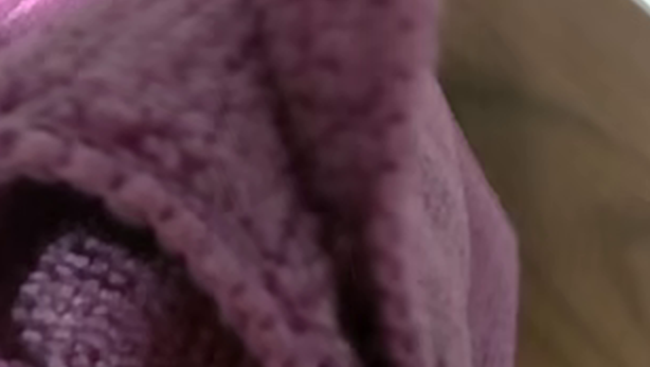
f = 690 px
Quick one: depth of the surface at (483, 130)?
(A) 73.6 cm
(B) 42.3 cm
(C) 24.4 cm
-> C
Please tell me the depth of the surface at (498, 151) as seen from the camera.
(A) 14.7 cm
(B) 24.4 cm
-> B
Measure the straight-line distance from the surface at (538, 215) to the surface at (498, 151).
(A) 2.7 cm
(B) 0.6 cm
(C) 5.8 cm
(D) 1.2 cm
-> A
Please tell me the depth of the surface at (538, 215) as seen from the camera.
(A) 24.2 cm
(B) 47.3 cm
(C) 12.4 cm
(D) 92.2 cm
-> A
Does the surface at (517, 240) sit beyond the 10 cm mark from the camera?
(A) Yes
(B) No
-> A
